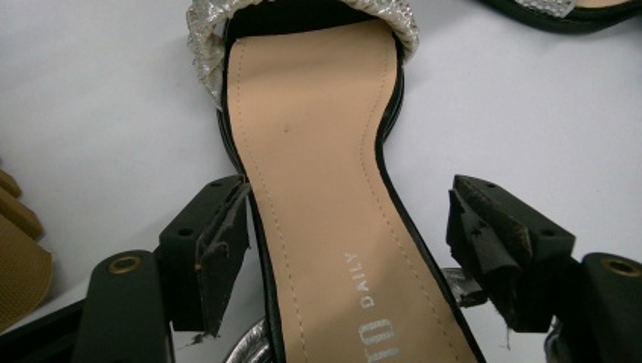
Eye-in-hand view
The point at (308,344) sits 8.2 cm from the camera.
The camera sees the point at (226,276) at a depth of 7.7 cm.
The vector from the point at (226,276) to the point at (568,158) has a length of 17.6 cm.
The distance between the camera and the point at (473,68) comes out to 17.8 cm.
